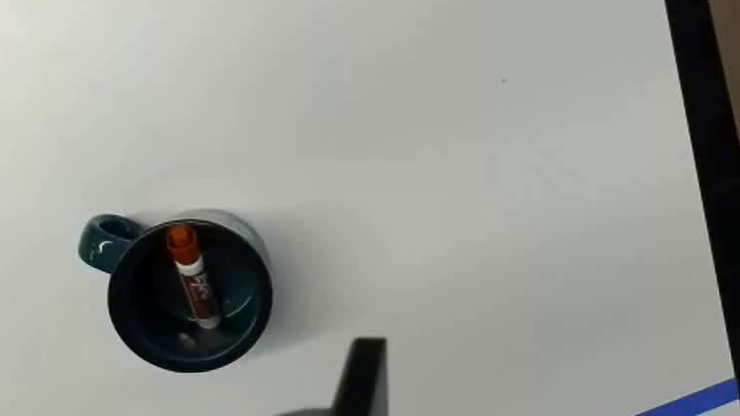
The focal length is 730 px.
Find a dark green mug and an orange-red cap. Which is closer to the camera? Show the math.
Dark green mug: at (163, 334), depth: about 50.4 cm
Orange-red cap: at (181, 237), depth: about 45.2 cm
Comparison: 45.2 < 50.4
Closer to the camera: orange-red cap
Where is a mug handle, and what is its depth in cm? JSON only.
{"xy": [109, 232], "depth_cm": 48.9}
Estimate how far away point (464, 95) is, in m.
0.57
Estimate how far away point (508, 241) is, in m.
0.61
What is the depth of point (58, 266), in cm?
54.0
